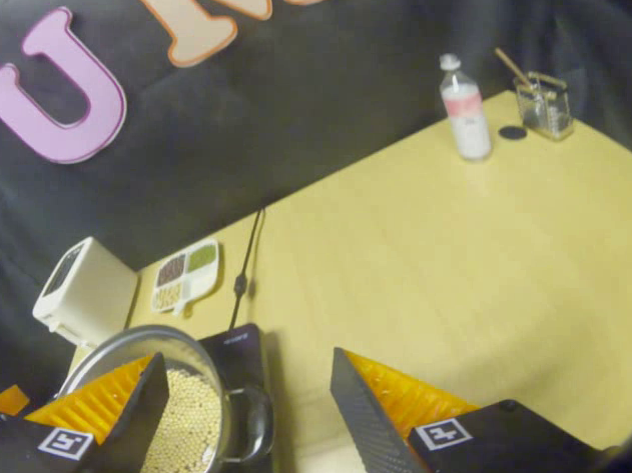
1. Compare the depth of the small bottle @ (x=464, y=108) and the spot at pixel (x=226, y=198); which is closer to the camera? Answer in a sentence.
The nearer to the camera, of the small bottle @ (x=464, y=108) and the spot at pixel (x=226, y=198), is the small bottle @ (x=464, y=108).
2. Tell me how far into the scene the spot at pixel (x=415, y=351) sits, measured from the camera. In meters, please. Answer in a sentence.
The spot at pixel (x=415, y=351) has a depth from the camera of 0.312 m.
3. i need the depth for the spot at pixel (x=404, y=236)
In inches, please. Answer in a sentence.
Measured from the camera, the spot at pixel (x=404, y=236) is 17.3 in away.
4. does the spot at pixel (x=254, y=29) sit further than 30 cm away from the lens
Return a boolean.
True
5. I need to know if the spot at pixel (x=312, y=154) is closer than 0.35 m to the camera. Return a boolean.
False
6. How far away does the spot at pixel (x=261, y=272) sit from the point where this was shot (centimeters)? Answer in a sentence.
The distance from the camera to the spot at pixel (x=261, y=272) is 50.6 cm.
